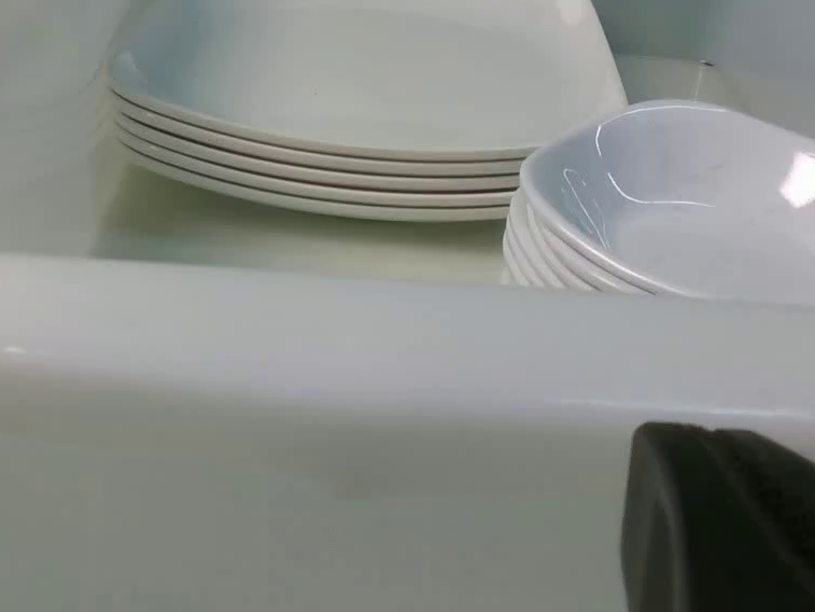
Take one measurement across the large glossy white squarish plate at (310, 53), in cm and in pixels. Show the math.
Real span: about 23.5 cm
Opposite edges: (130, 33), (618, 77)
Apparent span = sqrt((618 - 130)^2 + (77 - 33)^2) = 490 px
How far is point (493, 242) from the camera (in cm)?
42.5
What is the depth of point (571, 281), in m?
0.286
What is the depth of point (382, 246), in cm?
41.9
